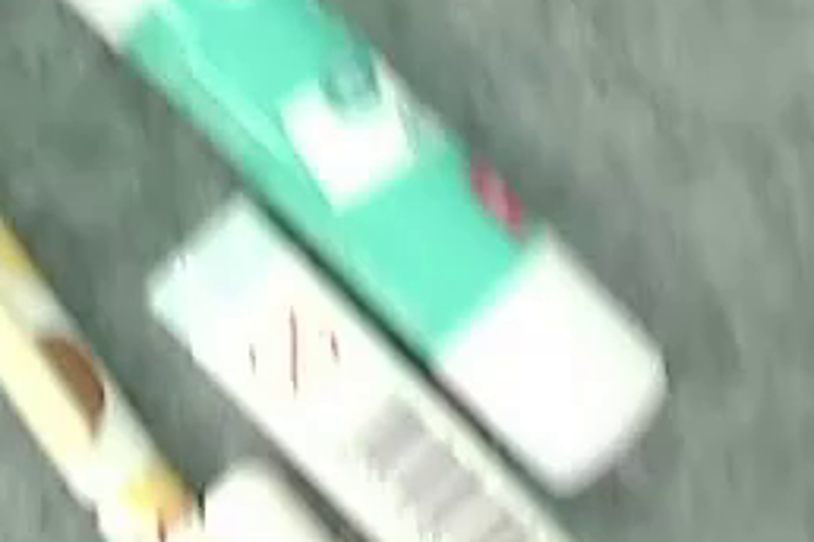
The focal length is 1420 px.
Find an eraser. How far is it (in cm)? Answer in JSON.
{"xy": [358, 430], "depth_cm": 16.6}
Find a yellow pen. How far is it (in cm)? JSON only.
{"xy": [20, 300], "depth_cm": 16.7}
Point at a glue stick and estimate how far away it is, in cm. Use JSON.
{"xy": [339, 146], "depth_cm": 15.9}
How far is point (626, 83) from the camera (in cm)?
17.7
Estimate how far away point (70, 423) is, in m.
0.169
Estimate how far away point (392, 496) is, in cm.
17.0
